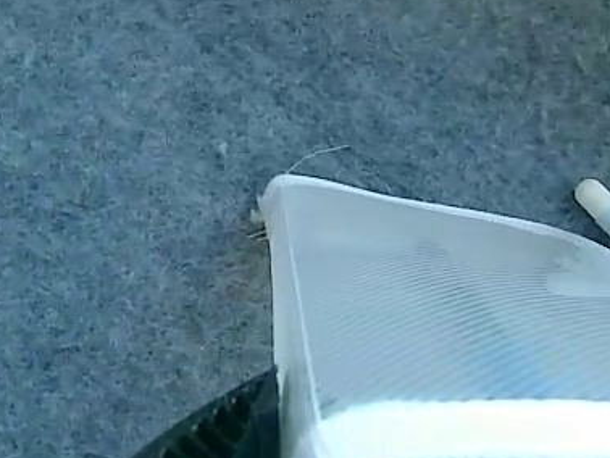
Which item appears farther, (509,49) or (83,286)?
(509,49)

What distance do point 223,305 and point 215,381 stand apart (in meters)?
0.03

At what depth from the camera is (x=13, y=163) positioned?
297 mm

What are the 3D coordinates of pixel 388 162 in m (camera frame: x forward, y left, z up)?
(0.301, -0.034, 0.027)

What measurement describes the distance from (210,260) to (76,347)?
0.205ft

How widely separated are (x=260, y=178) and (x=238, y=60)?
51mm

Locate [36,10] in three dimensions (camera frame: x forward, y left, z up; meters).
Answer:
(0.311, 0.111, 0.090)

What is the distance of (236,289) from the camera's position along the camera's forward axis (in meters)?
0.29

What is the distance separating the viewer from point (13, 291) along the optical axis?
286 mm

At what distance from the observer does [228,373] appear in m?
0.28

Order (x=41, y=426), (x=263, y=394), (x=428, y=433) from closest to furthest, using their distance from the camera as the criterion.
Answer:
(x=428, y=433), (x=263, y=394), (x=41, y=426)

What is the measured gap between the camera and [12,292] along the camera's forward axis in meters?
0.29

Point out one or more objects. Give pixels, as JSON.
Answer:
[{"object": "translucent pouch", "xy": [480, 320]}]

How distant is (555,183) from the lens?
0.991 ft

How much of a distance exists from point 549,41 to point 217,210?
15.6cm

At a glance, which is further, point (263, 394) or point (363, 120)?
point (363, 120)

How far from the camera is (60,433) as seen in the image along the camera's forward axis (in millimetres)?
276

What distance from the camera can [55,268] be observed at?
0.29 meters
